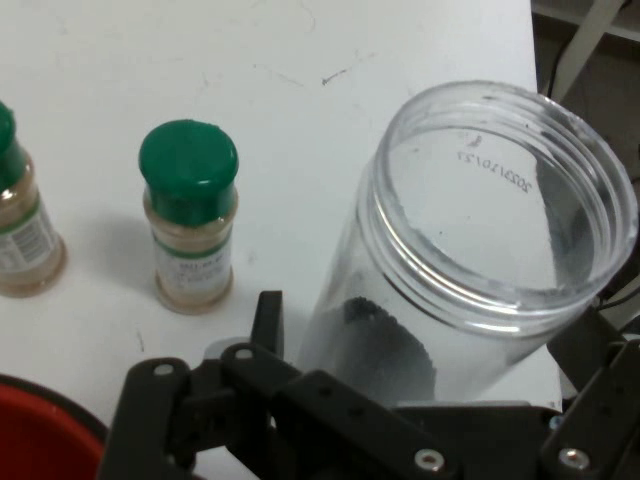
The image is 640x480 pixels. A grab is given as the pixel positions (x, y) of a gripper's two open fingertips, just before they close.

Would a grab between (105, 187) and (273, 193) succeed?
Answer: Yes

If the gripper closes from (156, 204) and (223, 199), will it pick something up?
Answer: No

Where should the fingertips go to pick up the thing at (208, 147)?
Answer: [[113, 204], [263, 198]]

